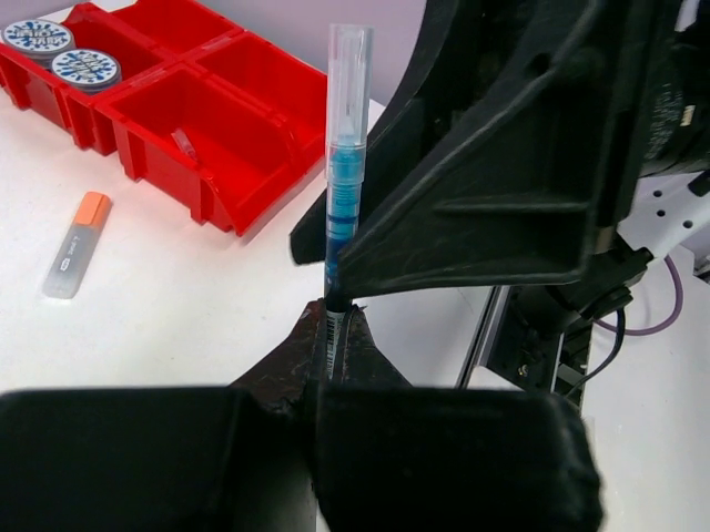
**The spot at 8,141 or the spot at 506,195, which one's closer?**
the spot at 506,195

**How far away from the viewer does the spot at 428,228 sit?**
roughly 125 millimetres

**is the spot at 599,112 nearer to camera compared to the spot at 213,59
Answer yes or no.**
yes

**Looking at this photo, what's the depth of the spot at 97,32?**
roughly 492 millimetres

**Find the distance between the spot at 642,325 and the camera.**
roughly 558 millimetres

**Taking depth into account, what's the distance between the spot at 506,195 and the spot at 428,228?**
roughly 28 millimetres

